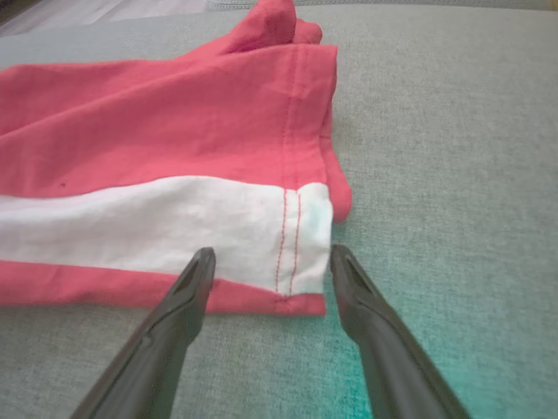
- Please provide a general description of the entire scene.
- A red textile with a broad white band lies loosely folded on a grey-green woven surface. Two dark gripper fingers extend from the bottom of the view on either side of its nearest corner. A teal tint is visible on the surface toward the lower right.
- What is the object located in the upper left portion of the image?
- It is a folded piece of red and white fabric, possibly a garment.
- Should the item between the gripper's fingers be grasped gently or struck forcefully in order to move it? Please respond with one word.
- Gently
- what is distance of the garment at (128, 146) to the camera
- about 129 millimetres
